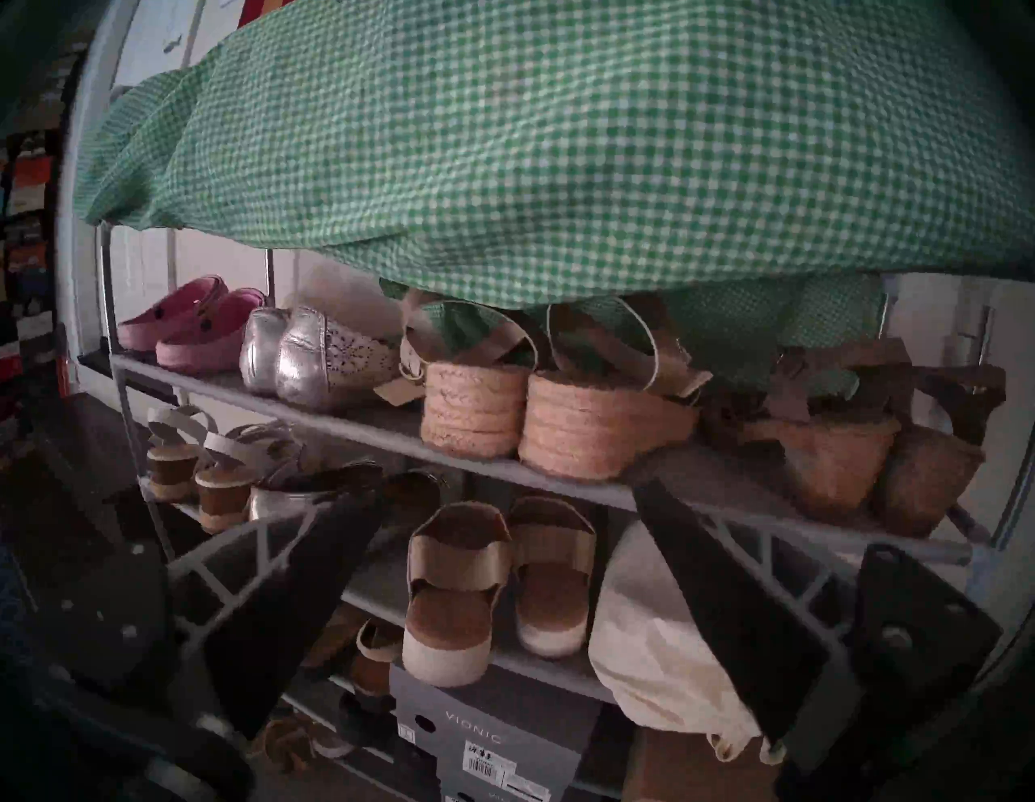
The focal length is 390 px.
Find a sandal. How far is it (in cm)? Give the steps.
Position in the image: (458, 561)
Edge pixels: (452, 686), (462, 501)
Span in the image = √((462 - 452)² + (686 - 501)²) = 185 px
True span ≈ 14.3 cm
Distance from the camera = focal length · true span / span in the image = 390 · 14.3 / 185 = 30.1 cm
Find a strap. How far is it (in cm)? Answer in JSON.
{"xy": [537, 541], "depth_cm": 36.1}
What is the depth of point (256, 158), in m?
0.190
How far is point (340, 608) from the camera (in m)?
0.416
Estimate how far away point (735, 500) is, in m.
0.233
